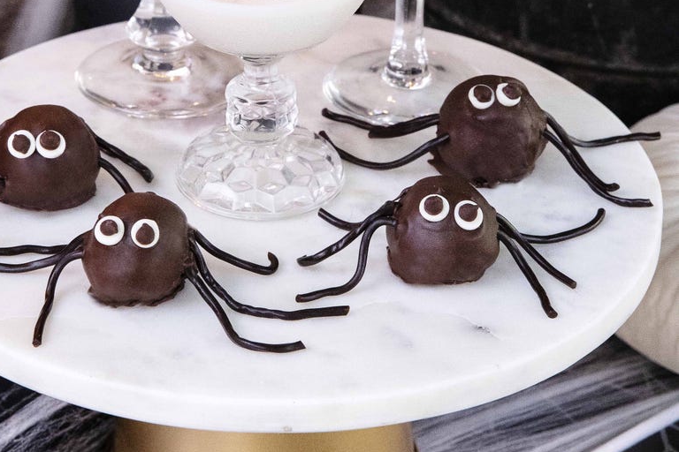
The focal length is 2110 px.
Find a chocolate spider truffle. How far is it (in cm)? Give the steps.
Pixel: (493, 138)
Opposite edges: (324, 115), (657, 138)
Size in pixels = sqrt((657 - 324)^2 + (138 - 115)^2) = 334 px
Actual size: about 13.0 cm
Depth = focal length * actual size / size in pixels = 2110 * 13.0 / 334 = 82.1 cm
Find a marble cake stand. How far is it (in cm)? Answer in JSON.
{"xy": [232, 400], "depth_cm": 72.0}
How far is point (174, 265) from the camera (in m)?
0.753
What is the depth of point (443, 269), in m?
0.766
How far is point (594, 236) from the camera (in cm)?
80.2
